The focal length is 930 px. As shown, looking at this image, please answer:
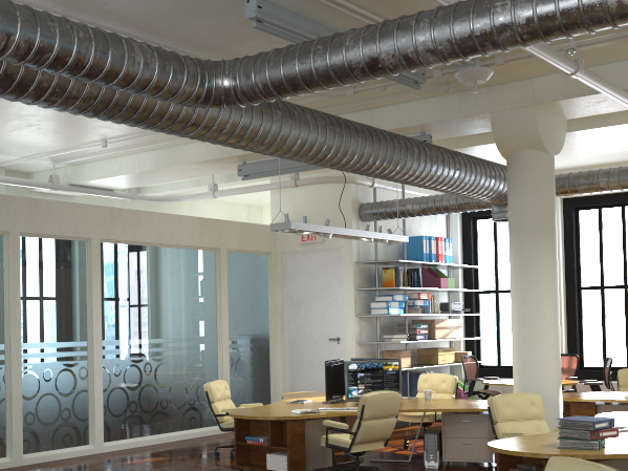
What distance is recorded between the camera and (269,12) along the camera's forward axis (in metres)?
7.77

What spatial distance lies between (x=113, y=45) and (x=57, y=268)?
22.7 feet

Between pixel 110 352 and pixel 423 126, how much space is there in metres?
5.29

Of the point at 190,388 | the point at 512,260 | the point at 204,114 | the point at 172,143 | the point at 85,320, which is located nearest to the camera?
the point at 204,114

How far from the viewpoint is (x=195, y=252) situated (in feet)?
48.7

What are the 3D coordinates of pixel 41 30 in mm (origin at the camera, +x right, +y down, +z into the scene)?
(-1609, -1217, 5418)

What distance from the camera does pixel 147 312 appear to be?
1376 cm

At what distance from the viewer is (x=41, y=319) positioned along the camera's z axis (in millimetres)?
11988

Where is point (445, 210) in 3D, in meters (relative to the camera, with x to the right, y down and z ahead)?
(2.01, -0.38, 15.26)

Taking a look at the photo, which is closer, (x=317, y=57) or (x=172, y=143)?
(x=317, y=57)

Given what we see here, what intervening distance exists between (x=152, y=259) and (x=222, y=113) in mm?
6642

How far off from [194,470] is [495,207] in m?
5.48

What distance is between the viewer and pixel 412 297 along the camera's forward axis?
1643cm

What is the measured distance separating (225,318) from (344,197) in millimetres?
2848

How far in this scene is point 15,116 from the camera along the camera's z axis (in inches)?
448

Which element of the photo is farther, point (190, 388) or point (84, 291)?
point (190, 388)

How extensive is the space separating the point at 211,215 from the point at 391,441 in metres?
7.50

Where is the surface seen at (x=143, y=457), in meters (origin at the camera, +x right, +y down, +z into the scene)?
(-2.27, 2.98, 12.16)

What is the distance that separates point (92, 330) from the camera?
499 inches

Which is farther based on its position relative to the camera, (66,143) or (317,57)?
(66,143)

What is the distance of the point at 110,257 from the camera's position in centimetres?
1319

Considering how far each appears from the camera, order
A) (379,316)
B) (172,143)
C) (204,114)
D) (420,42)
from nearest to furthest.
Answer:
(420,42)
(204,114)
(172,143)
(379,316)

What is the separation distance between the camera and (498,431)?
9.60 metres
